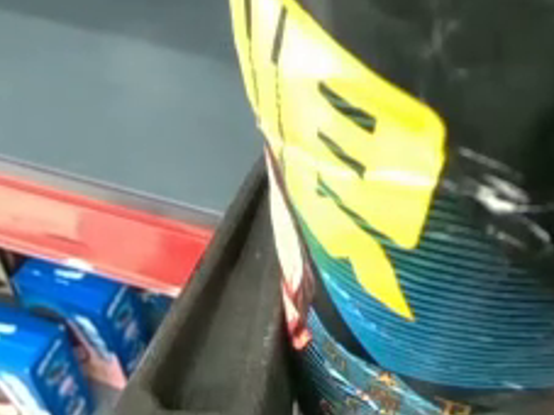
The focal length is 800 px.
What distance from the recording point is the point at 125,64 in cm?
52.1

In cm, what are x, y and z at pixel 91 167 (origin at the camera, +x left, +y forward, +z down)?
(10.1, 46.8, -2.3)

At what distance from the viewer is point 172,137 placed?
0.474 meters

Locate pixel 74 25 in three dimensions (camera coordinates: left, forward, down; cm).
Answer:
(13.0, 55.2, -12.0)

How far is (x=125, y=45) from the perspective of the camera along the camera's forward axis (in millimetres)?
532

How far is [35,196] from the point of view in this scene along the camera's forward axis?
47.2 cm

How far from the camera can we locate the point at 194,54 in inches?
20.47

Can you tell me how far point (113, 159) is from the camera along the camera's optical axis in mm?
469

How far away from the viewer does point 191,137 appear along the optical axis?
0.473 m

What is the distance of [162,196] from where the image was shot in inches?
17.57

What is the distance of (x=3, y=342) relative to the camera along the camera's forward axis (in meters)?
0.710

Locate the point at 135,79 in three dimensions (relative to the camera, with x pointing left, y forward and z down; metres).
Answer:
(0.085, 0.512, -0.079)
